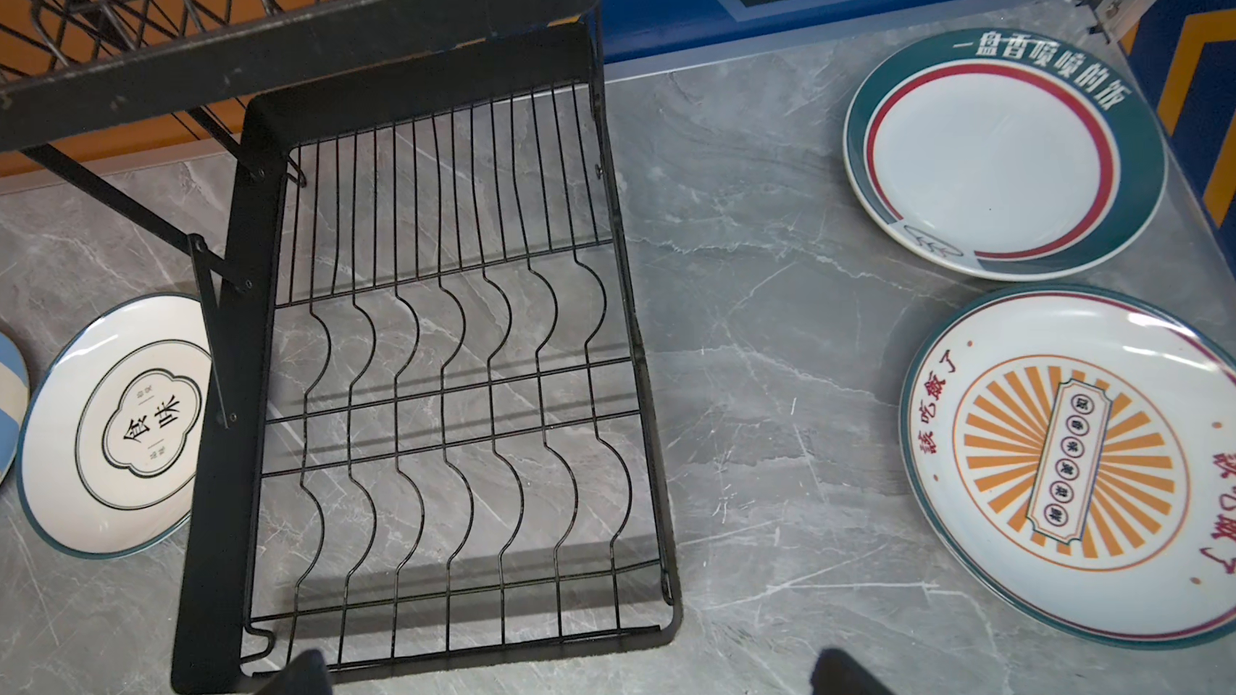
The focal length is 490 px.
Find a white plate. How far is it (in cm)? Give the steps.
Pixel: (111, 432)
Endpoints: (94, 557), (129, 302)
Size in pixels = sqrt((129 - 94)^2 + (557 - 302)^2) = 257 px
Real size: about 19.6 cm
Distance from the camera = focal length * real size / size in pixels = 490 * 19.6 / 257 = 37.4 cm
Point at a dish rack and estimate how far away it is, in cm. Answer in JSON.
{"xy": [429, 510], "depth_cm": 35.2}
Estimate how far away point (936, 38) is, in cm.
37.9
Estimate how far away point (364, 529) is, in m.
0.35
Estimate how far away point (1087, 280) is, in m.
0.34
